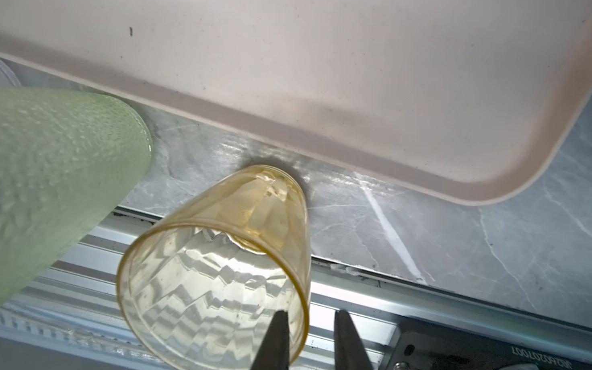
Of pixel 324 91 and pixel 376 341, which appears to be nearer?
pixel 324 91

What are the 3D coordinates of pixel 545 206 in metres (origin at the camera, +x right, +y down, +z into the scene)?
(0.146, 0.012, 0.149)

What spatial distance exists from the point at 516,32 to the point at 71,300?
1.128ft

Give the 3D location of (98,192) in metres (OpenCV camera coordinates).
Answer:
(-0.088, 0.002, 0.129)

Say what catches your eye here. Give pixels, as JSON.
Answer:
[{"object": "short amber-yellow faceted plastic tumbler", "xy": [215, 270]}]

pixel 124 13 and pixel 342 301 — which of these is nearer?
pixel 124 13

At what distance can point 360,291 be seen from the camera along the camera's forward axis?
7.56 inches

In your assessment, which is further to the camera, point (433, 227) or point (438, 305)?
point (438, 305)

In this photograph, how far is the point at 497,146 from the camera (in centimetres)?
13.7

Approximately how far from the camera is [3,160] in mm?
94

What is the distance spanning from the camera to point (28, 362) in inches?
10.93

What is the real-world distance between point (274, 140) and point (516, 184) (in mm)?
129

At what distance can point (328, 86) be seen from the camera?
13.9 centimetres

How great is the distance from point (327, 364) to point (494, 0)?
24.7cm

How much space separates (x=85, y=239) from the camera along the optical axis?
8.41 inches

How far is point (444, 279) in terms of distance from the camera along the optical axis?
0.18 metres

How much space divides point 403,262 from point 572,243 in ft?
0.33

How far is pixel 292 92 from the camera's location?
14.3 centimetres
